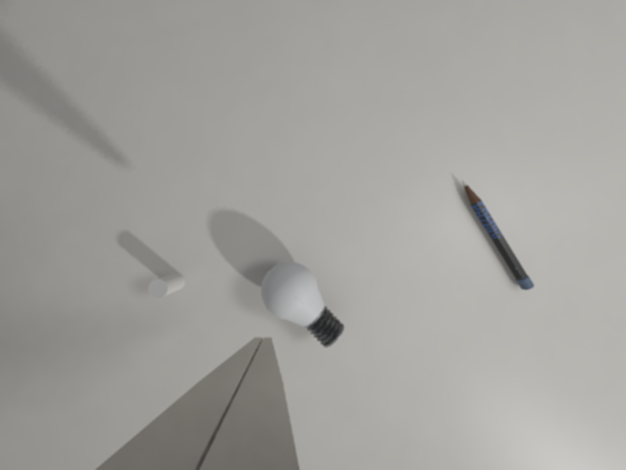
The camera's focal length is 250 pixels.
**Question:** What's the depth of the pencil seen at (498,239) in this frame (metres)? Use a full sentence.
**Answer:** The distance from the camera to the pencil seen at (498,239) is 0.239 metres.

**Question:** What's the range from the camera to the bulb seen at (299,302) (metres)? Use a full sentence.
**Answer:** In camera coordinates, the bulb seen at (299,302) has a depth of 0.197 metres.

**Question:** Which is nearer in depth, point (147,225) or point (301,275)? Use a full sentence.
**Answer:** From the camera's viewpoint, the closer of point (147,225) and point (301,275) is point (301,275).

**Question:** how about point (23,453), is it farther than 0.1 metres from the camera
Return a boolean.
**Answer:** true

